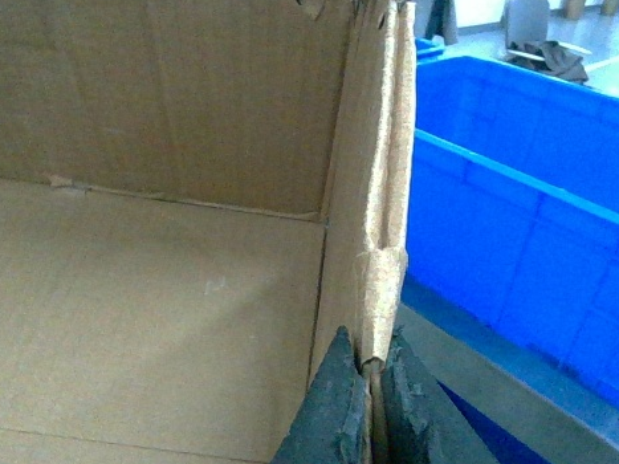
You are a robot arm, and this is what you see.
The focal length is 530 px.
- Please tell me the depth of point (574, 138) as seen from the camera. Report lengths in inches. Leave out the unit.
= 28.1
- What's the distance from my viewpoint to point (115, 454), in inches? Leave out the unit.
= 9.8
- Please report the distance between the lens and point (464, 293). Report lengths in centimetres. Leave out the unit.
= 53.3
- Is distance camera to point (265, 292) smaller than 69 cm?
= Yes
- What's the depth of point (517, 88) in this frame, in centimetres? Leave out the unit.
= 73.6
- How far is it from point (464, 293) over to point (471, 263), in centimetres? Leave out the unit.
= 4.0
